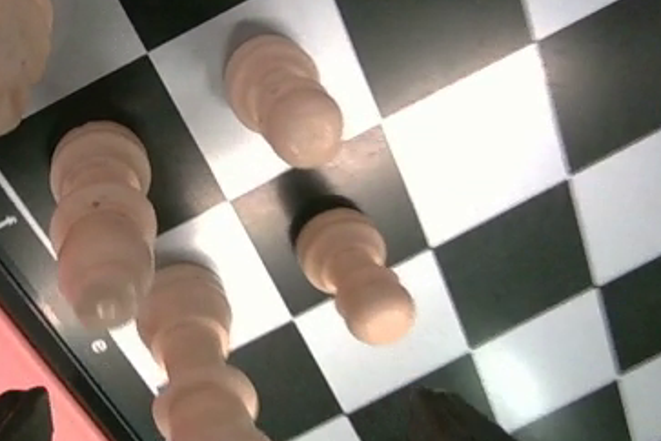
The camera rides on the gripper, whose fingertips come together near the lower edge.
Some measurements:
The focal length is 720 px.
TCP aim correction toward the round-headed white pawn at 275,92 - right by 0.01 m; up by 0.04 m
